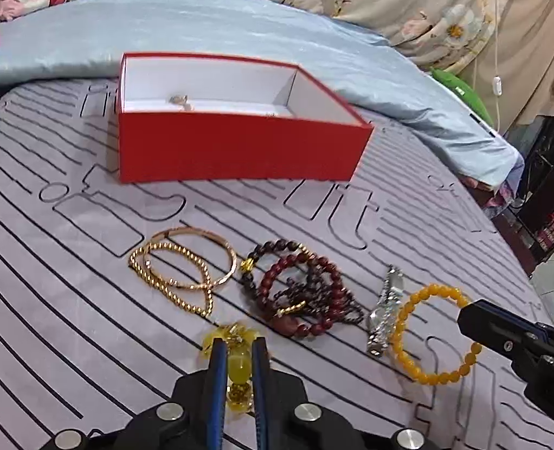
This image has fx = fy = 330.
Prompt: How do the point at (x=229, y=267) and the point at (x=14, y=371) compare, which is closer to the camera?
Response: the point at (x=14, y=371)

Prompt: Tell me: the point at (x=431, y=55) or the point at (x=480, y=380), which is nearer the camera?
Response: the point at (x=480, y=380)

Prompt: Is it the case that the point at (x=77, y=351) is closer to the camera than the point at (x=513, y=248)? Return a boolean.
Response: true

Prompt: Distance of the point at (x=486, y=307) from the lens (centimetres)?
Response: around 16.1 centimetres

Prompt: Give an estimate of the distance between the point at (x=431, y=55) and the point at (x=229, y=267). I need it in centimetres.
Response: around 139.8 centimetres

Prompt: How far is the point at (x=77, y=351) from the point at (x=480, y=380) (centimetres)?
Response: around 28.6 centimetres

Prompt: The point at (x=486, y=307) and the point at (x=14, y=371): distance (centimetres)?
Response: around 26.8 centimetres

